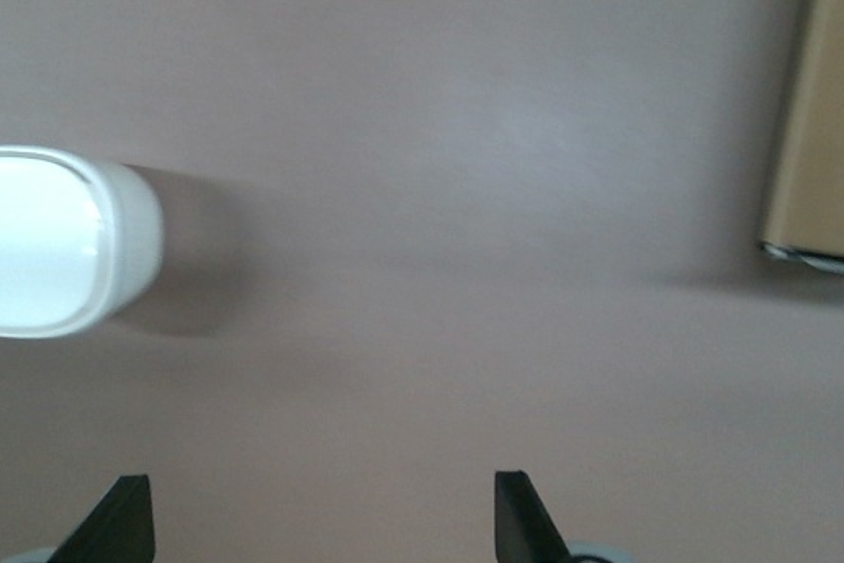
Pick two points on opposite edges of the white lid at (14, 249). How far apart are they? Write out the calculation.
True size ≈ 12.5 cm
Opposite edges: (14, 148), (14, 334)
Size in the image = 334 - 148 = 186 px
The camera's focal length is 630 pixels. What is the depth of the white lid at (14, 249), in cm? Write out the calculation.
Depth = focal length × true size / size in the image = 630 × 12.5 / 186 = 42.3 cm
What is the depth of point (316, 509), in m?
0.58
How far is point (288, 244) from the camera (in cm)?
55.7
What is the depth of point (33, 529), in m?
0.58
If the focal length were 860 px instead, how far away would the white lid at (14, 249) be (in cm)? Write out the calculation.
Depth = focal length × true size / size in the image = 860 × 12.5 / 186 = 57.8 cm
